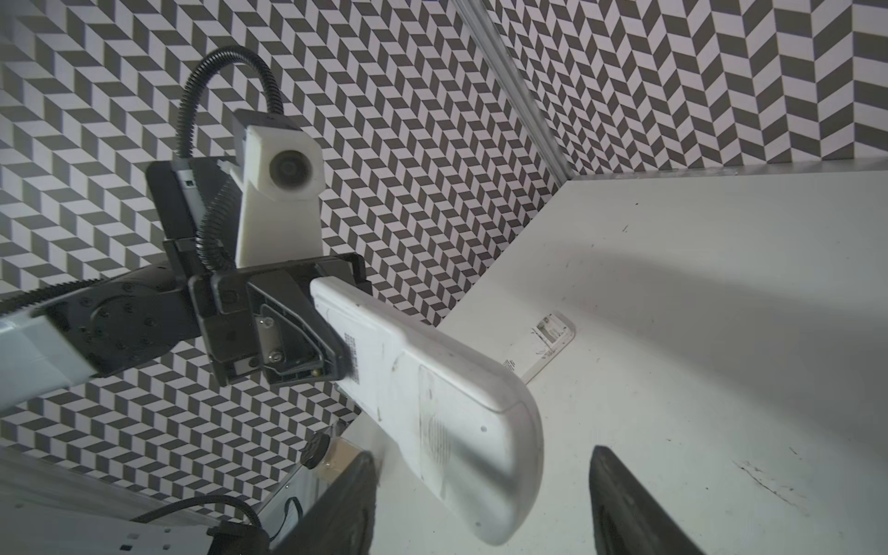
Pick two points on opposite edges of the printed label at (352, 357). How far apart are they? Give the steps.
True size ≈ 2.3 cm
Edges: (348, 334), (357, 382)
Size in the image = √((357 - 348)² + (382 - 334)²) = 49 px
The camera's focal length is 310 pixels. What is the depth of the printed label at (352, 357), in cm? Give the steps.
Depth = focal length · true size / size in the image = 310 · 2.3 / 49 = 14.6 cm
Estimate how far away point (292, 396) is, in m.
0.637
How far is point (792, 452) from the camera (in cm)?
20.2
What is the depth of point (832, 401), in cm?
20.4
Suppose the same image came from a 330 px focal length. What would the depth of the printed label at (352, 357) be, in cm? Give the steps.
Depth = focal length · true size / size in the image = 330 · 2.3 / 49 = 15.5 cm
